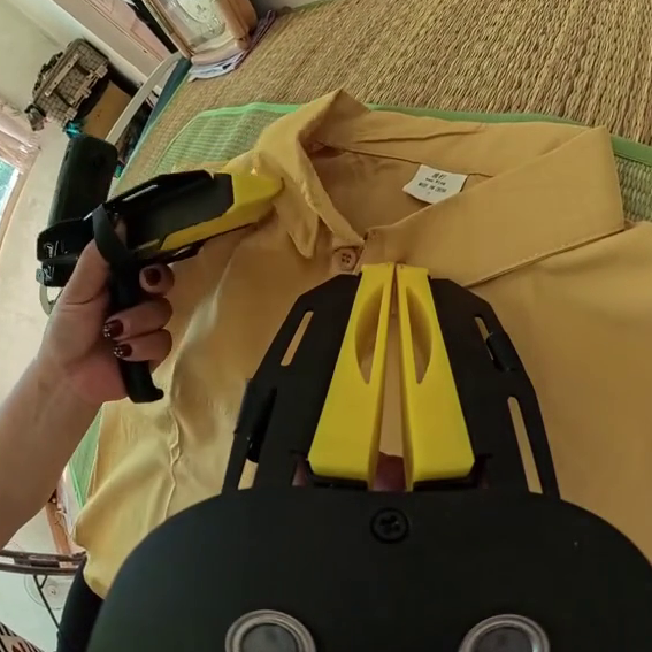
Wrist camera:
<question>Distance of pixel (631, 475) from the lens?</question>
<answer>9 cm</answer>
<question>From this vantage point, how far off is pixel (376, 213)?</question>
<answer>21 cm</answer>
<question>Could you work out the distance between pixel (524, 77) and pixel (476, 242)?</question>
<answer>16 cm</answer>
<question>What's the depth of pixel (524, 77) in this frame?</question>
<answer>16 cm</answer>
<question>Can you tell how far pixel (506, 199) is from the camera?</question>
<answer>13 cm</answer>
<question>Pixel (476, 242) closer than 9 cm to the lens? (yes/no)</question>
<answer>no</answer>
